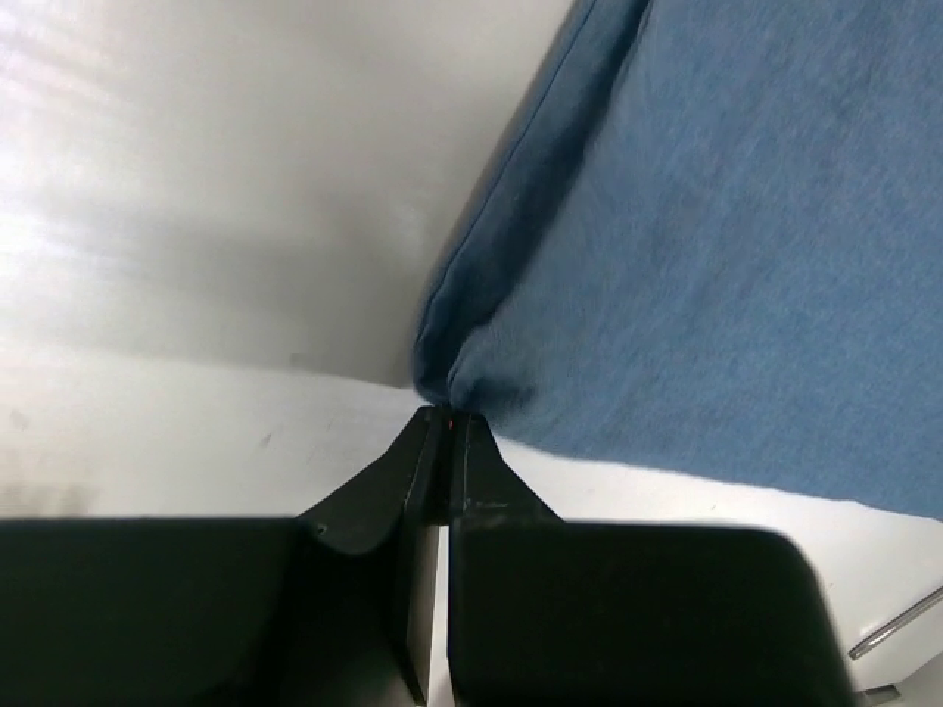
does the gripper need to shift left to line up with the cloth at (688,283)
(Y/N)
N
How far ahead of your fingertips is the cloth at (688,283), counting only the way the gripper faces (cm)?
About 3.8 cm
